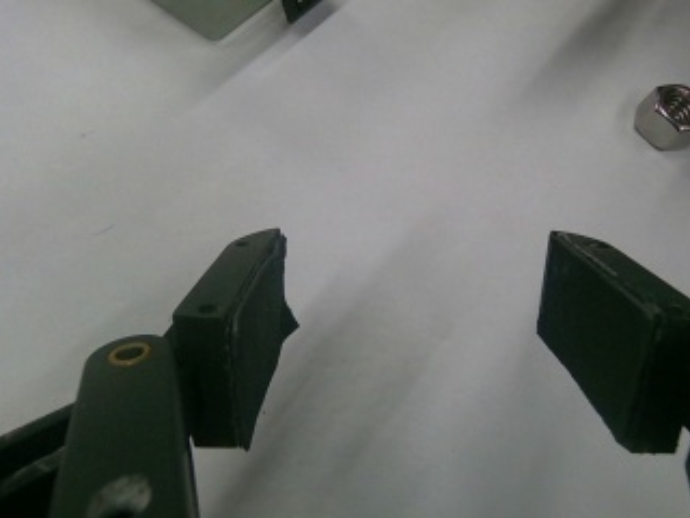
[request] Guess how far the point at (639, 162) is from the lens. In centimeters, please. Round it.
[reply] It's roughly 16cm from the lens.
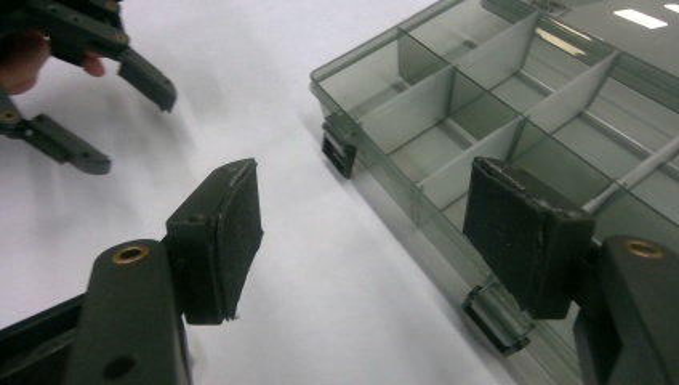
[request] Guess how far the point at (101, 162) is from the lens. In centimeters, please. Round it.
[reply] It's roughly 19cm from the lens.
